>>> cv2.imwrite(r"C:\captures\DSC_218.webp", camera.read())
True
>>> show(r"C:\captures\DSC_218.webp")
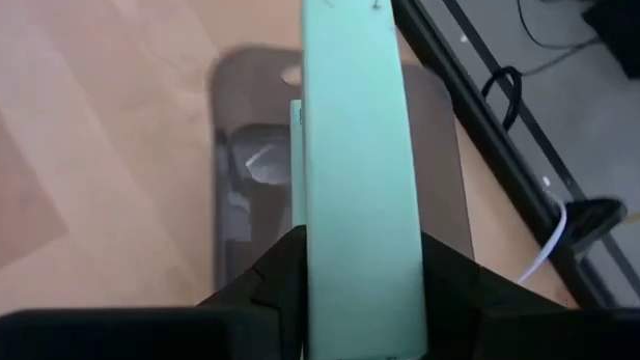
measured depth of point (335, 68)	91 millimetres
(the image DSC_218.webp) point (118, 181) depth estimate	214 millimetres
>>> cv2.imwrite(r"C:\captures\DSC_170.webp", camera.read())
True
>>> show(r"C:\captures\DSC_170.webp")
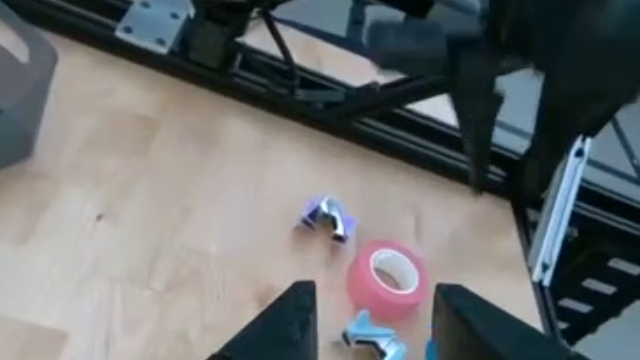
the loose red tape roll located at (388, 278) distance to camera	449 millimetres
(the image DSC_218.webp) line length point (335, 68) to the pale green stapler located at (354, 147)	23 millimetres
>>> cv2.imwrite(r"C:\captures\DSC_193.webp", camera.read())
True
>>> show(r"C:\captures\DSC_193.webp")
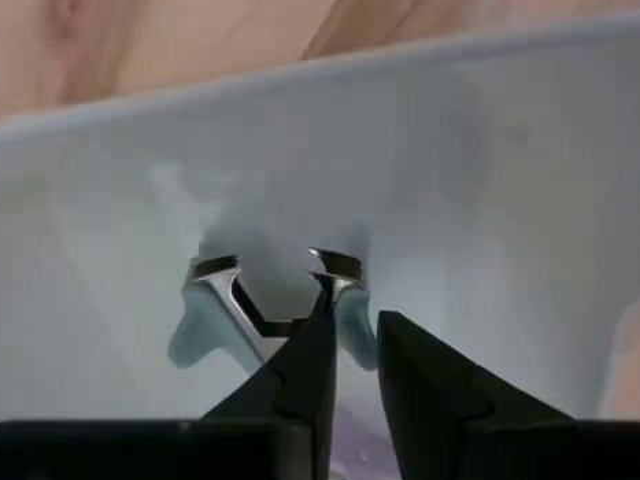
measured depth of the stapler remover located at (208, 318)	129 millimetres
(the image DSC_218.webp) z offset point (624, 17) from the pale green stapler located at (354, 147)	1517 millimetres
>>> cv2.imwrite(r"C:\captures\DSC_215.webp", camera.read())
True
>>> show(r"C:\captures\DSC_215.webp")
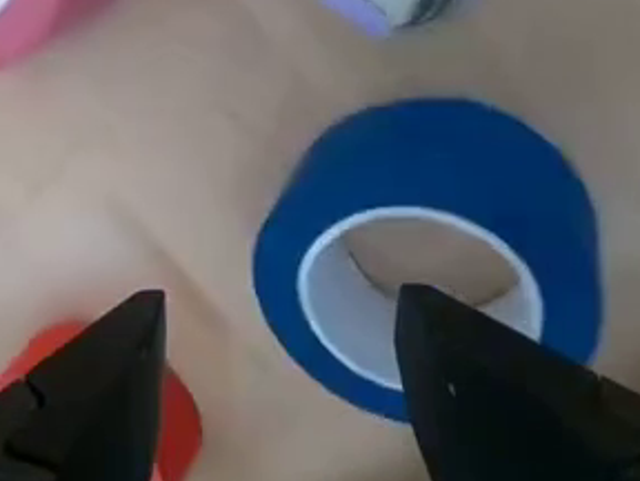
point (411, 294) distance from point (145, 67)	79 millimetres
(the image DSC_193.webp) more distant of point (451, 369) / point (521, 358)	Point (521, 358)
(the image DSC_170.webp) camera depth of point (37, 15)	513 millimetres
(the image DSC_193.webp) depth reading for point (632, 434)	36 millimetres
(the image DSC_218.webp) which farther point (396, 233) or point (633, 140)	Point (633, 140)
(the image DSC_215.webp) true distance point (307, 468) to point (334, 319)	81 millimetres
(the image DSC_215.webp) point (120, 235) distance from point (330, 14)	80 millimetres
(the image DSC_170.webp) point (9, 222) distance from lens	370 millimetres
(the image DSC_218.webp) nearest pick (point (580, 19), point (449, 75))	Point (449, 75)
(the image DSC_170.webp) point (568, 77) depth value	288 millimetres
